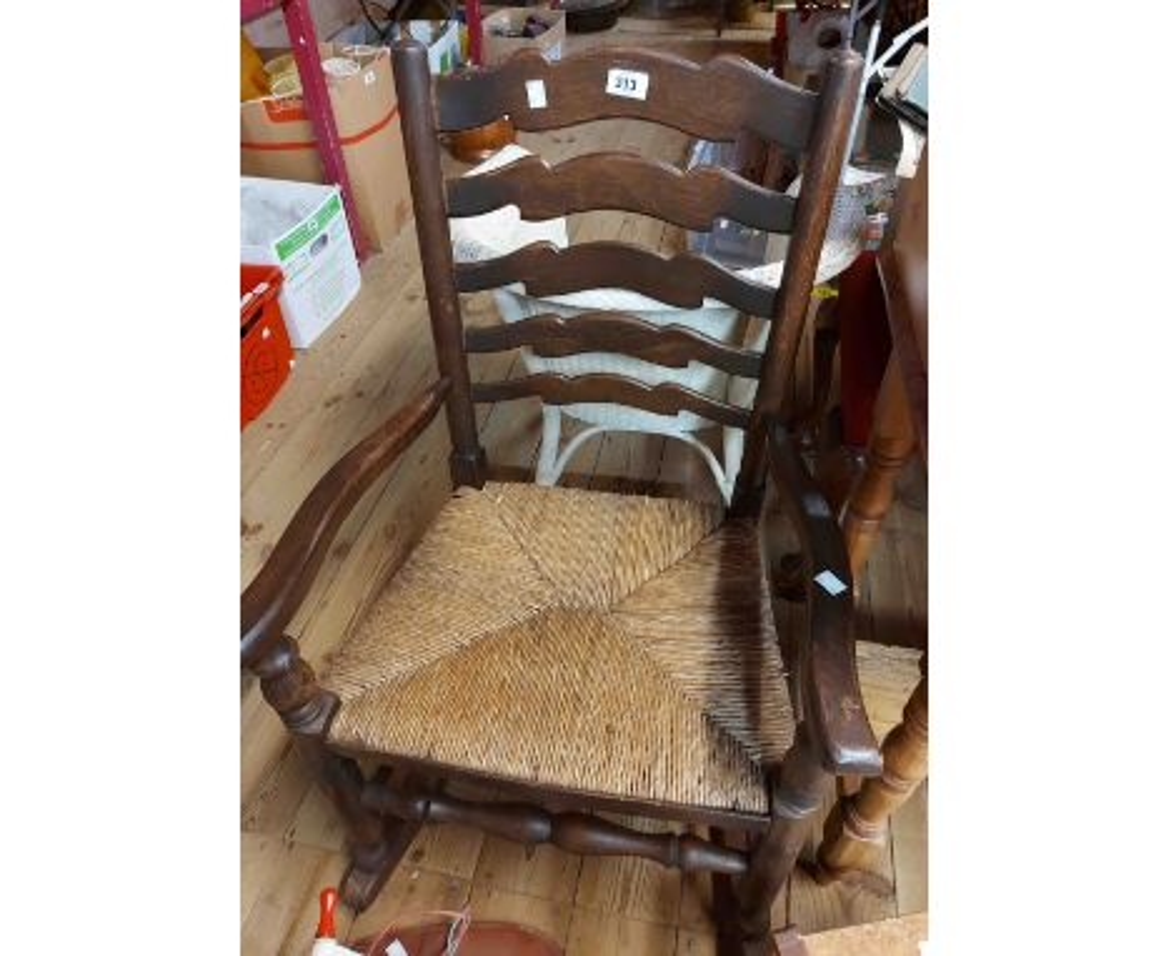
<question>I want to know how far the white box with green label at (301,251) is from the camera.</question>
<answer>~6.7ft.</answer>
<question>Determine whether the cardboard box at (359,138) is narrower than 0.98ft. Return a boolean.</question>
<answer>False</answer>
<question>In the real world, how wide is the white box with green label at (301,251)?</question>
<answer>~1.1ft.</answer>
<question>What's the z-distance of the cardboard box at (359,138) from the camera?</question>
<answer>~7.4ft.</answer>
